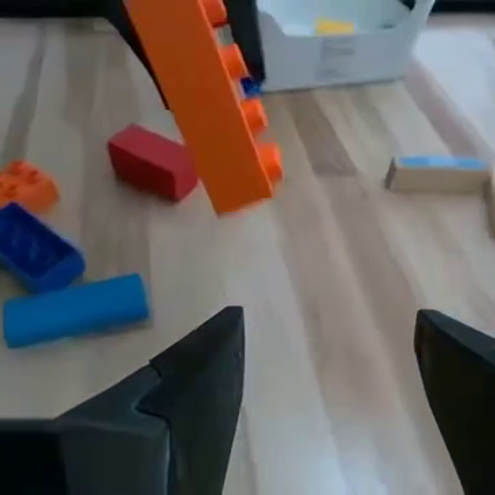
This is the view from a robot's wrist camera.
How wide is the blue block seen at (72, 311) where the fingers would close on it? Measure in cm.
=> Approximately 2.7 cm
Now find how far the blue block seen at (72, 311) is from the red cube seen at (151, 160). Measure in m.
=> Approximately 0.118 m
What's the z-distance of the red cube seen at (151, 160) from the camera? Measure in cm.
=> Approximately 31.0 cm
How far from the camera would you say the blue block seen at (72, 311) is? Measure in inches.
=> Approximately 9.8 in
